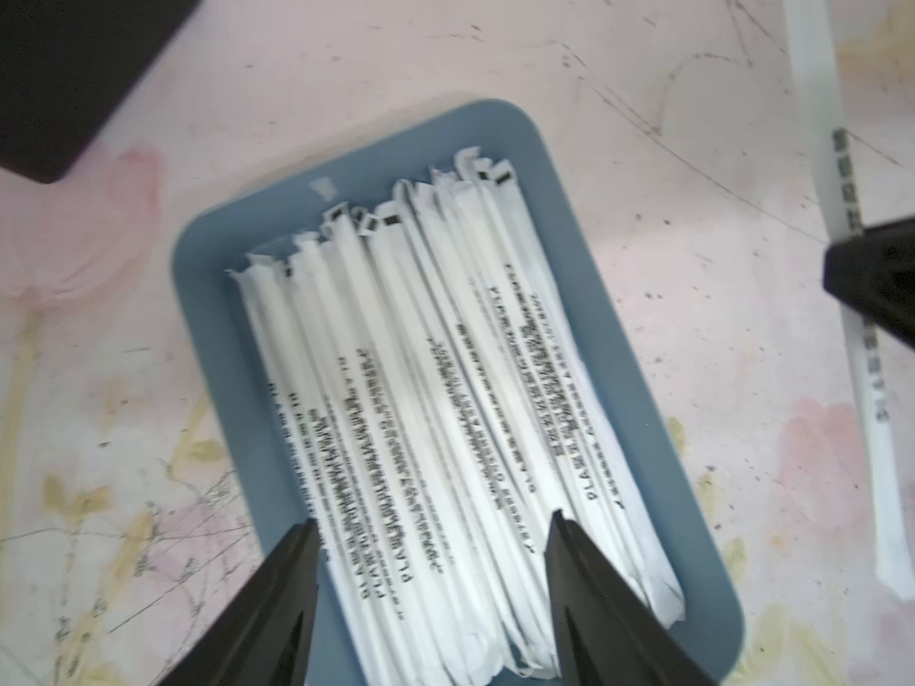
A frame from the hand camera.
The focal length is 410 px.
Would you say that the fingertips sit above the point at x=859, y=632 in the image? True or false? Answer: true
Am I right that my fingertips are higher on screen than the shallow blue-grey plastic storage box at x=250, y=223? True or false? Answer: false
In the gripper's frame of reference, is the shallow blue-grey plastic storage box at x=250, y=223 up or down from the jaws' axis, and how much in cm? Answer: up: 3.1 cm
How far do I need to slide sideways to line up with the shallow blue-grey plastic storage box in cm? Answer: left: 10.0 cm
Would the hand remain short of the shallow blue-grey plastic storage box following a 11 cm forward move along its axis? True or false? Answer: true
